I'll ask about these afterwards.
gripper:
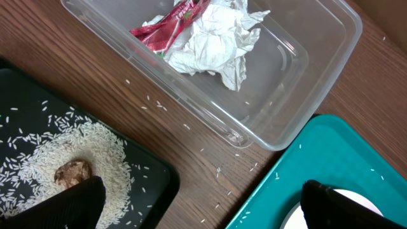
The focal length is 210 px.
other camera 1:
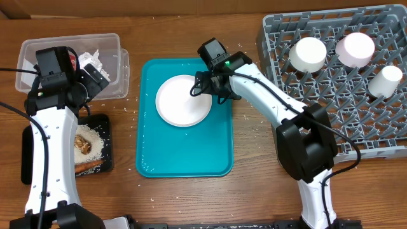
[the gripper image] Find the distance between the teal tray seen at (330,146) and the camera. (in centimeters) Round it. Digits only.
32

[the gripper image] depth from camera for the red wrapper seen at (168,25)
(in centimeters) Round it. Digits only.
24

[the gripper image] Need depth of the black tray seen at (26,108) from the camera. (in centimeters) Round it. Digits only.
25

